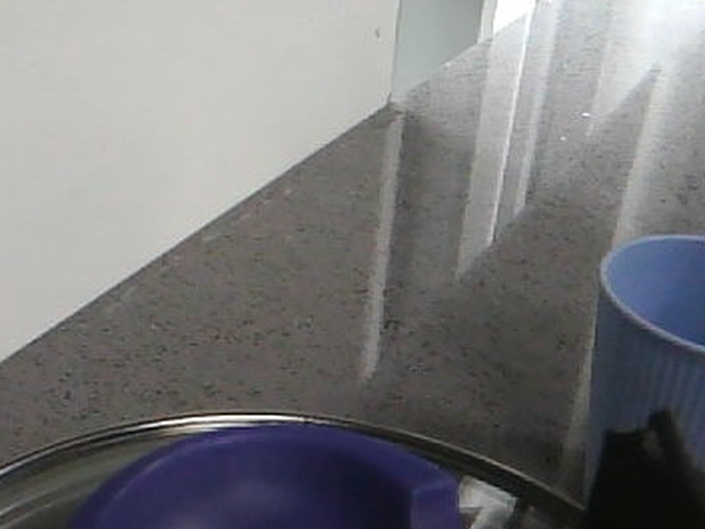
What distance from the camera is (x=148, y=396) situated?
445 mm

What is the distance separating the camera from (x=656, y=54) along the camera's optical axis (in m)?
0.92

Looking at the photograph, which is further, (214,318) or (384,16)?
(384,16)

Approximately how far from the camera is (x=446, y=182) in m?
0.66

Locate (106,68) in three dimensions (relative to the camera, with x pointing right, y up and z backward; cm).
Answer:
(-11.6, 9.3, -45.3)

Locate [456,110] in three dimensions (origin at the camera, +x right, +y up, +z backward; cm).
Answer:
(8.1, 12.1, -77.4)

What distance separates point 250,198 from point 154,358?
0.17 m

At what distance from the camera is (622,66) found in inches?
35.01

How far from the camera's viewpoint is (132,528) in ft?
0.40

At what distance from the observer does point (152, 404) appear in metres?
0.44

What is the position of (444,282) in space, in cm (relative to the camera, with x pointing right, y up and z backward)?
(5.1, -1.0, -55.6)

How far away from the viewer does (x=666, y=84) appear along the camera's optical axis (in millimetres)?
856

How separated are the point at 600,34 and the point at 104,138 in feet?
2.08

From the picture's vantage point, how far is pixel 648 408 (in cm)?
36.0

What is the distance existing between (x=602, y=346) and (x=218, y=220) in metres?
0.29

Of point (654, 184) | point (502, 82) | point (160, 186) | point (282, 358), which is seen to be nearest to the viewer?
point (282, 358)

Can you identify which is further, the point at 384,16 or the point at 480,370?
the point at 384,16

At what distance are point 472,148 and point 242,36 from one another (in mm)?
223

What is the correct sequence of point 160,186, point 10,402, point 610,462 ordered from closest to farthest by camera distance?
point 610,462, point 10,402, point 160,186

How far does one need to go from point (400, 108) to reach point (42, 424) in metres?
0.43

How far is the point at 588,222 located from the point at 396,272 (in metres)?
0.14

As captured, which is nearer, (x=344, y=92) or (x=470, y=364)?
(x=470, y=364)

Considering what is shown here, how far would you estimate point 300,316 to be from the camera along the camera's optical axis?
1.687 feet
